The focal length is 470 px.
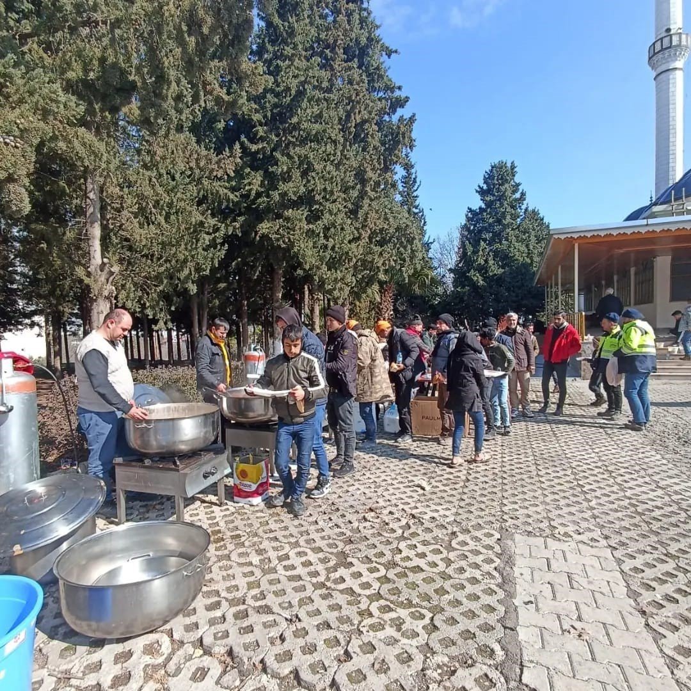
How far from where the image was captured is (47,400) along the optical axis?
812 centimetres

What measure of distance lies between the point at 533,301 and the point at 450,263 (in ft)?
66.3

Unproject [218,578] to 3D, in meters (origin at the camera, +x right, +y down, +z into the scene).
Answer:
(-0.88, 1.62, 3.25)

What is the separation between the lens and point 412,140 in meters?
22.5

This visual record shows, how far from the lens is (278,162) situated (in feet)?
54.6

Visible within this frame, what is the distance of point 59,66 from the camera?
7.93m

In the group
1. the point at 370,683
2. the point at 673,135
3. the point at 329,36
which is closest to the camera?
the point at 370,683

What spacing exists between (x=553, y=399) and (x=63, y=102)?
34.5 feet

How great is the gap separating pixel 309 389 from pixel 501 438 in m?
3.98

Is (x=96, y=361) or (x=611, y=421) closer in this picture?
(x=96, y=361)

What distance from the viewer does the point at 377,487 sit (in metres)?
4.98

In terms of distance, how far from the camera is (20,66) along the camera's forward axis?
7.24 m

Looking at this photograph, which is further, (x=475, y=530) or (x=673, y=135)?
(x=673, y=135)

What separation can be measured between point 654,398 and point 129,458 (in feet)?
34.0

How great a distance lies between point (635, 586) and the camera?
309 centimetres

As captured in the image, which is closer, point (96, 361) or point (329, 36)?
point (96, 361)

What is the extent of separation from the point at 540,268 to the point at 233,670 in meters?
23.8

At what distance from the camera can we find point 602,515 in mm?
4199

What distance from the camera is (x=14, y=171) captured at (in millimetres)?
6715

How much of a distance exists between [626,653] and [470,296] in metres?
31.6

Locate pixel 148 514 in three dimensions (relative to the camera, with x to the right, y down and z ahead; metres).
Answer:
(-1.86, 1.60, 4.41)

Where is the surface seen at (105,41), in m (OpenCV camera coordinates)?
(-4.19, -5.31, 8.14)

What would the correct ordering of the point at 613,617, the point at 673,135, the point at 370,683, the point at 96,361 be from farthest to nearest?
the point at 673,135
the point at 96,361
the point at 613,617
the point at 370,683
